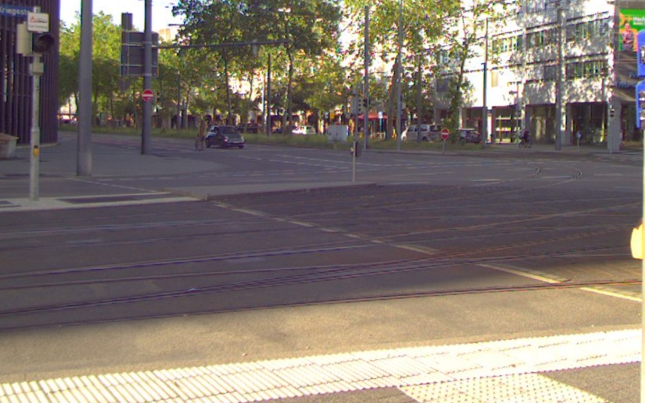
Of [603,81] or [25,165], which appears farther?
[603,81]

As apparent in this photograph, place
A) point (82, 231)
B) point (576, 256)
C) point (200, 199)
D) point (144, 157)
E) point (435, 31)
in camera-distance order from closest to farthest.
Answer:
point (576, 256)
point (82, 231)
point (200, 199)
point (144, 157)
point (435, 31)

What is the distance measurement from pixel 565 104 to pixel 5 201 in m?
60.5

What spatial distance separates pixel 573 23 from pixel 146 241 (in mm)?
62322

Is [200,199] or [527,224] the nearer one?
[527,224]

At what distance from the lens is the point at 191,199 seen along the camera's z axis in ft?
45.8

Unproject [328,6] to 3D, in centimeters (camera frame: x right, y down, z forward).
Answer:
(45, -1396, 5405)

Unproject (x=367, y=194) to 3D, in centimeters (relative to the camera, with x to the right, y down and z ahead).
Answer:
(93, -16, 1560)

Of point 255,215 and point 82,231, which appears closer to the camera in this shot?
point 82,231

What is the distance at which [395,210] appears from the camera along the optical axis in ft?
42.2

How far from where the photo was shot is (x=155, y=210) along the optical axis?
1240 cm

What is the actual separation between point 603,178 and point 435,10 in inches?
1444

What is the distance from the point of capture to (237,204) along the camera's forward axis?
1333 cm

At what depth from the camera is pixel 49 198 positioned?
13.4 metres

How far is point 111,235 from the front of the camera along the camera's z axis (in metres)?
9.55

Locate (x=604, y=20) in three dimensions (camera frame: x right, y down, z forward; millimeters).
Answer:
(23089, -14288, 60335)

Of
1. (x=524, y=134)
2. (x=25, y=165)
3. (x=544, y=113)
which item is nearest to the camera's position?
(x=25, y=165)

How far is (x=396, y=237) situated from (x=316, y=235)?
1037 mm

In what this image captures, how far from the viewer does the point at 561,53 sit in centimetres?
6577

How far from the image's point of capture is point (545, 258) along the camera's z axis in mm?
8454

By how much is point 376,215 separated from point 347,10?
2149 inches

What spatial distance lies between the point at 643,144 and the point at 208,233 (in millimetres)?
7309

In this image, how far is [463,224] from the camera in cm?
1113
